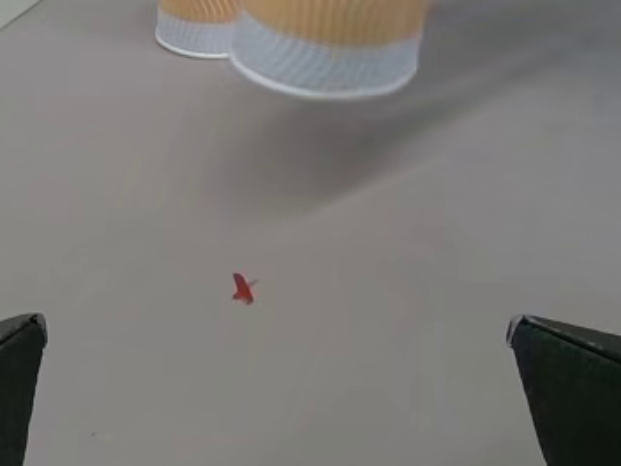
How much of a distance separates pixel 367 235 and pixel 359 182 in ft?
0.107

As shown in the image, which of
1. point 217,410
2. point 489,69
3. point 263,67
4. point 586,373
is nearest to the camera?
point 586,373

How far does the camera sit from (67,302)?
0.244 m

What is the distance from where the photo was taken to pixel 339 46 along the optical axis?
9.62 inches

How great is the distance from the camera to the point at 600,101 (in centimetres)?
35.4

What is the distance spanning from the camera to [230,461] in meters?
0.199

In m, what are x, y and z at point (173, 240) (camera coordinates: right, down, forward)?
(-0.053, 0.003, 0.270)

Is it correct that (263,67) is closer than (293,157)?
Yes

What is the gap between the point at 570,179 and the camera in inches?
12.10

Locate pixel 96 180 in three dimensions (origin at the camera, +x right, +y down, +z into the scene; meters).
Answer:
(-0.092, -0.023, 0.295)

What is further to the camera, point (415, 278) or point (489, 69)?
point (489, 69)

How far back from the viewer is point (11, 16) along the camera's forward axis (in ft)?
1.323

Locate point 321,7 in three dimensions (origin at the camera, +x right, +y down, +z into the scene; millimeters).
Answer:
(3, -73, 238)

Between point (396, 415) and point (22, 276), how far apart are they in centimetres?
14.5

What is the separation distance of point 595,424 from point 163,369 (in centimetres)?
16.2

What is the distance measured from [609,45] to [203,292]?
0.268 metres

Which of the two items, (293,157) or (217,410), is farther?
(293,157)

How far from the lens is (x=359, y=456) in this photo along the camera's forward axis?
20.2cm

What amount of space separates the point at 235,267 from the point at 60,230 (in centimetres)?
7.4

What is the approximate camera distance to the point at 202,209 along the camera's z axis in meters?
0.284

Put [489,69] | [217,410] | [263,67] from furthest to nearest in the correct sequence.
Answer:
[489,69] > [263,67] > [217,410]

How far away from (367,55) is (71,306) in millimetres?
135

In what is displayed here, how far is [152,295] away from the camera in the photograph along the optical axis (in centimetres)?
24.8
